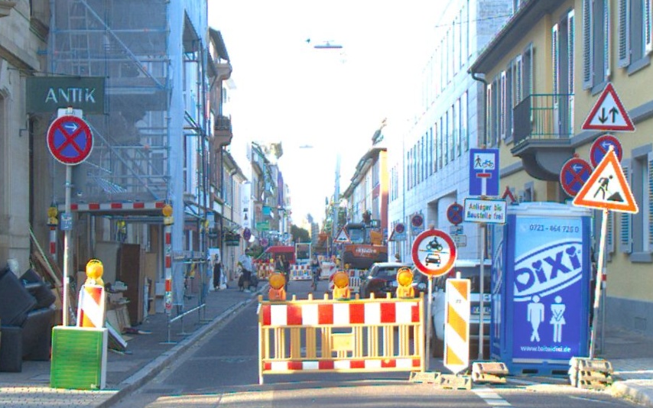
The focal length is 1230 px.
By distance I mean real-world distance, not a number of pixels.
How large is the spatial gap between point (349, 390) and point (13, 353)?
477cm

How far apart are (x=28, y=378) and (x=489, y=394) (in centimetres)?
577

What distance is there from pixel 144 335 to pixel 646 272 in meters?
9.73

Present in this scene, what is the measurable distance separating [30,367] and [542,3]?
19502 mm

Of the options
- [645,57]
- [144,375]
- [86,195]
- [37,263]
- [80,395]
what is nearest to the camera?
[80,395]

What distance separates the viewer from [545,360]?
16938 mm

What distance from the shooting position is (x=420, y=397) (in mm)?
13721

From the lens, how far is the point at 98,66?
2211 cm

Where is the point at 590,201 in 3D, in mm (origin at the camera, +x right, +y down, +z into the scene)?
(3390, -31, 16031)

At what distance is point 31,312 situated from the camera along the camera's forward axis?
16.7 m

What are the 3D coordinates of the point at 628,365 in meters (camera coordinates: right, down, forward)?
(4.15, 2.13, 17.11)

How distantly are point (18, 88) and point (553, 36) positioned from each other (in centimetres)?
1726

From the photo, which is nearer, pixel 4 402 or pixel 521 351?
pixel 4 402

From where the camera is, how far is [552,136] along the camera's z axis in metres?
33.1

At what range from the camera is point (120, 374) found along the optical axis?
1632cm

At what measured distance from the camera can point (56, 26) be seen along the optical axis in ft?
72.9

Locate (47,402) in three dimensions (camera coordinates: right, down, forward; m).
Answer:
(-2.98, 2.02, 13.04)

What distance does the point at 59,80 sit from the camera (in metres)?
20.2

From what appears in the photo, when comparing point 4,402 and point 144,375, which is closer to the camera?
point 4,402

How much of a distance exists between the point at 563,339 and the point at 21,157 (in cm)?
919

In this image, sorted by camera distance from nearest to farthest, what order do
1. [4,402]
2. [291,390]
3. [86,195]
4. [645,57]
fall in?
[4,402] < [291,390] < [645,57] < [86,195]

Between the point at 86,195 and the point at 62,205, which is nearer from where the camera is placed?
the point at 62,205

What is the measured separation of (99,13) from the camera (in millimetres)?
22104
